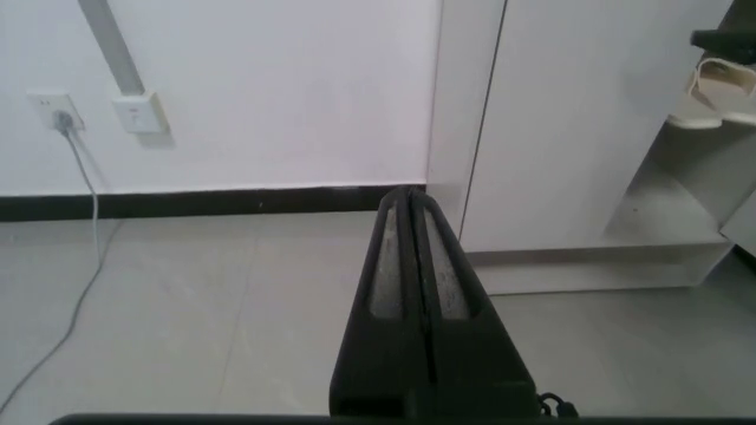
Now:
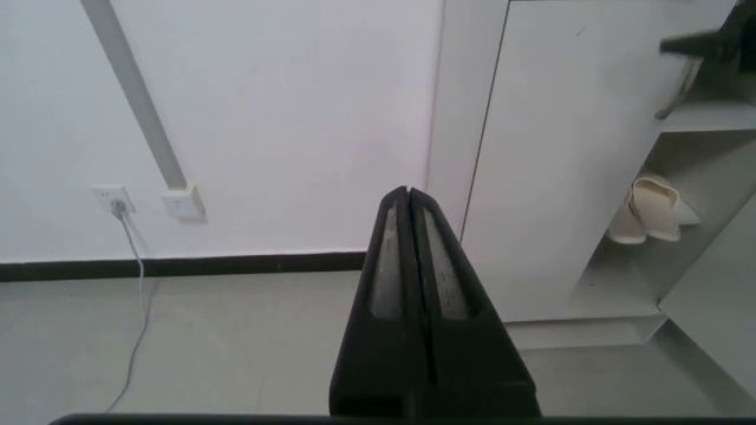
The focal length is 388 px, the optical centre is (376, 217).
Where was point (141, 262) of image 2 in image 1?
[96, 199]
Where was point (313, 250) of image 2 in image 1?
[300, 185]
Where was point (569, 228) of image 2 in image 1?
[626, 93]
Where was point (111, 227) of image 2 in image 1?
[58, 150]
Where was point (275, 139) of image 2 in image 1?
[250, 25]
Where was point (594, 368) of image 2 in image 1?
[640, 315]
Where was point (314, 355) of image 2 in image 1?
[299, 301]
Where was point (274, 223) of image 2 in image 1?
[253, 147]
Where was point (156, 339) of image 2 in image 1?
[109, 284]
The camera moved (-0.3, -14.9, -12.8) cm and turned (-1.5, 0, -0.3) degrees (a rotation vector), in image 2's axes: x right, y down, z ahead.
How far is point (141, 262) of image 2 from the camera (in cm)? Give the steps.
Same point in image 1: (96, 199)
Lens distortion: small
Corrected for the turn = (96, 199) rotated by (1.5, 0, 0.3) degrees = (96, 187)
Parallax in y = 187 - 262 = -75 px
Pixels from centre = 187 - 217 = -30 px
Depth = (focal length × move down - pixels from centre × move ahead) / parallax = (388 × (-14.9) - (-30) × (-12.8)) / (-75) = (-5781.2 - 384) / (-75) = -6165.2 / (-75) = 82.2 cm
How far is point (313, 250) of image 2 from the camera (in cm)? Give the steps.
Same point in image 1: (300, 185)
Lens distortion: small
Corrected for the turn = (300, 185) rotated by (1.5, 0, 0.3) degrees = (300, 174)
Parallax in y = 174 - 250 = -76 px
Pixels from centre = 174 - 217 = -43 px
Depth = (focal length × move down - pixels from centre × move ahead) / parallax = (388 × (-14.9) - (-43) × (-12.8)) / (-76) = (-5781.2 - 550.4) / (-76) = -6331.6 / (-76) = 83.3 cm
